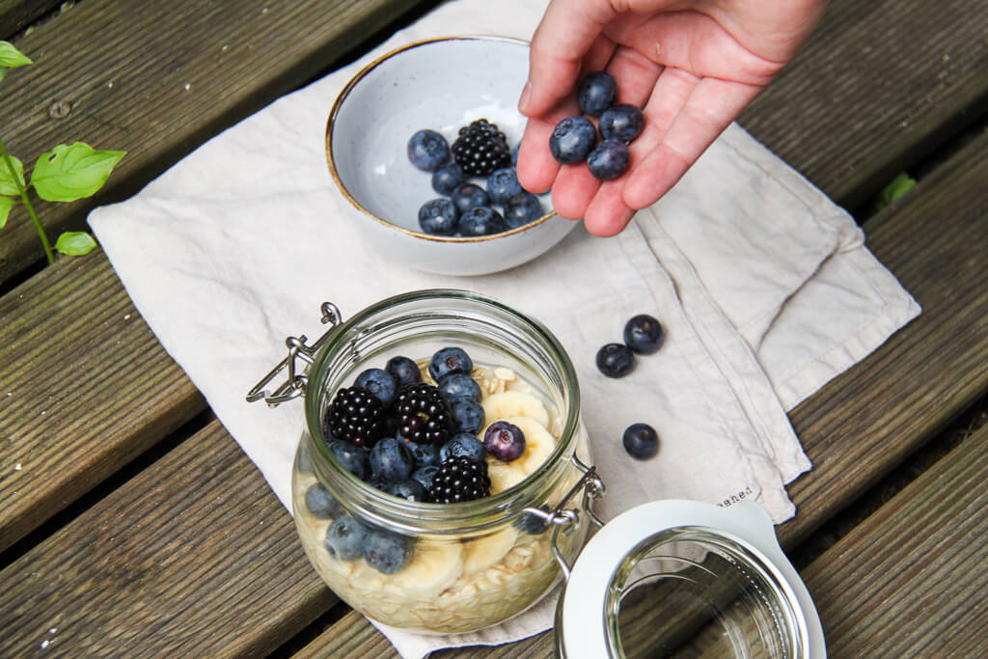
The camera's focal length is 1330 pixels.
**Question:** Ignore everything else; how wide is the metal clasp near column 571, row 513 in m? Just the number.
**Answer:** 0.029

**Question:** Is the blackberry near column 423, row 414's width bigger than 0.05 m? Yes or no?
**Answer:** no

**Question:** how wide would u say the glass jar is
I need it in m. Just the number.
**Answer:** 0.108

**Question:** So how far away from us is the blackberry near column 423, row 414 in this picture in m? Just the number.
**Answer:** 0.488

**Question:** Judging by the image, how wide do you think the fruit in bowl is in m? Just the number.
**Answer:** 0.116

**Question:** For this image, determine the depth of the metal clasp near column 571, row 513. I need it in m. Just the number.
**Answer:** 0.471

**Question:** how wide is the jar rim near column 441, row 511, more than 0.2 m? Yes or no?
**Answer:** no

**Question:** I need the actual distance from the metal clasp near column 571, row 513 to the glass jar near column 432, row 535, not the on-screen one. I need it in m. Just the number.
**Answer:** 0.050

